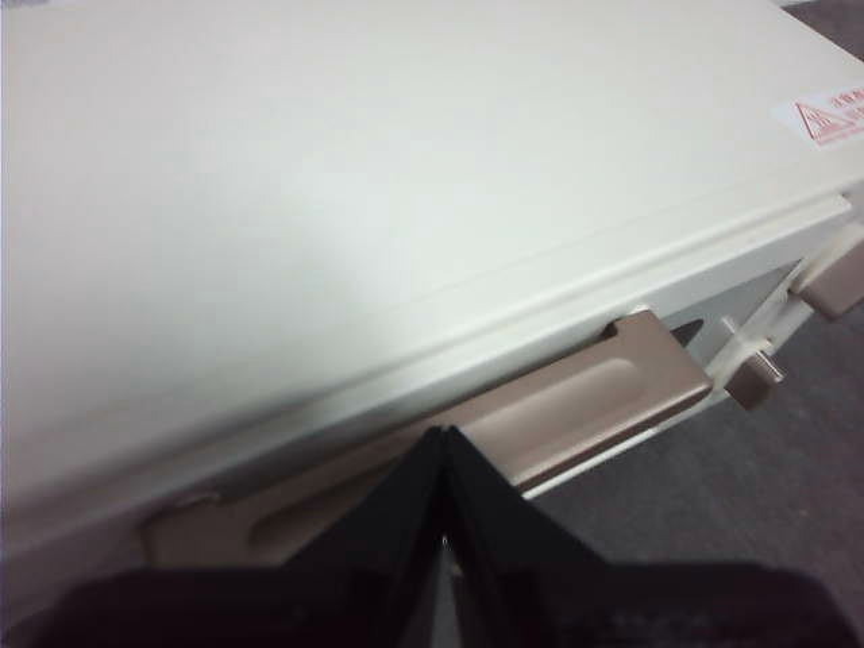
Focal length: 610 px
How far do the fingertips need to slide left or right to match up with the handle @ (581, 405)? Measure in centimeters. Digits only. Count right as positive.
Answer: +3.0
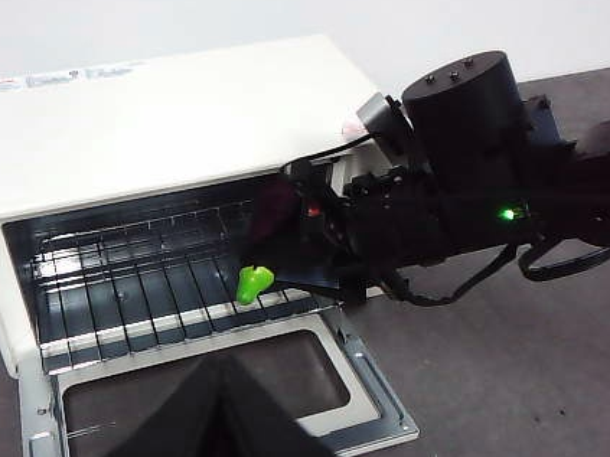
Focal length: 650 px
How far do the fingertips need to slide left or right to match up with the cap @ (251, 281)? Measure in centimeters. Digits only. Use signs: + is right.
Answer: +2.5
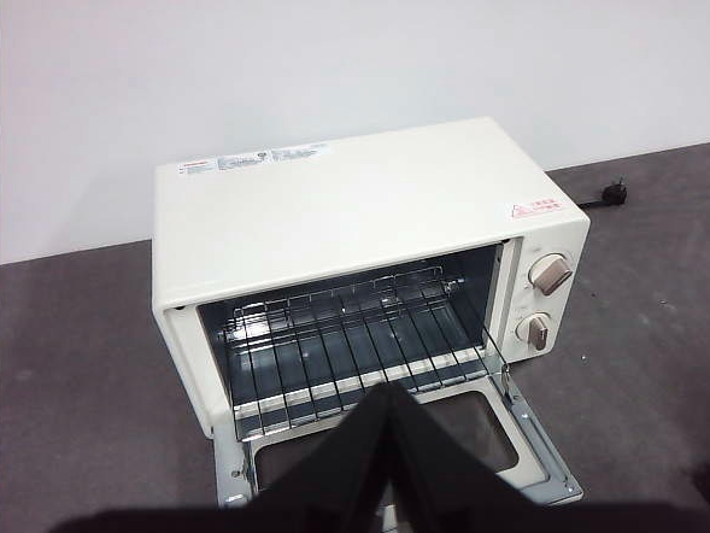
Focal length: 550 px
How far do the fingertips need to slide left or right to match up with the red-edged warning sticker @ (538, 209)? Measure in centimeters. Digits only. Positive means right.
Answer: +12.8
